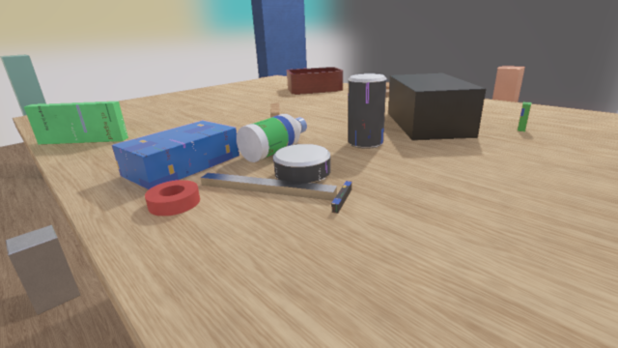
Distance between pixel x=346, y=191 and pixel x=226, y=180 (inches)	6.7
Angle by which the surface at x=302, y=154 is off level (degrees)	0
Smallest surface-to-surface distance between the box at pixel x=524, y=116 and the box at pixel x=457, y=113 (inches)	3.6
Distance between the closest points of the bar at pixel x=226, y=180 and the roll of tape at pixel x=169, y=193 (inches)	1.0
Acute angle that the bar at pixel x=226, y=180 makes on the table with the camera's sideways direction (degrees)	18
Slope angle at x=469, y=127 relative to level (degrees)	90
